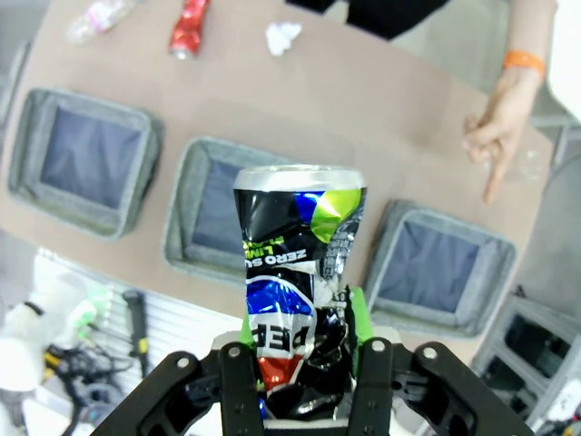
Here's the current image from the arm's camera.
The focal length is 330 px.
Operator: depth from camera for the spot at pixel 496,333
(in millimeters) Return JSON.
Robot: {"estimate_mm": 1548}
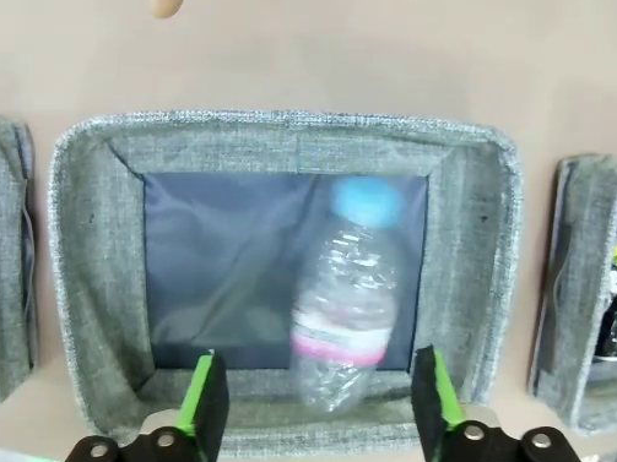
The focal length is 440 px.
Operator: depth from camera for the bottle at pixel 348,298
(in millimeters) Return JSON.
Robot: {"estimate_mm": 282}
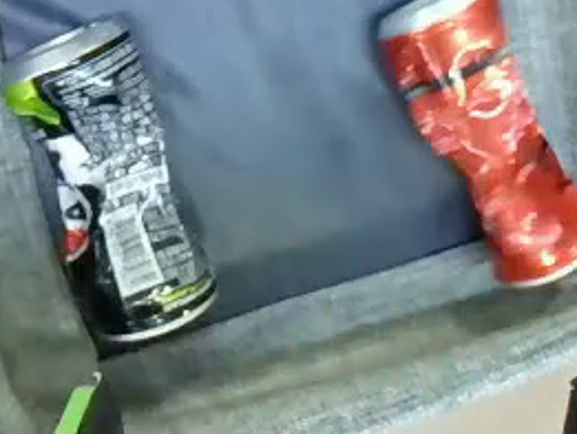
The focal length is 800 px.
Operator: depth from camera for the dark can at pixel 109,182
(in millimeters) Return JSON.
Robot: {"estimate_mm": 280}
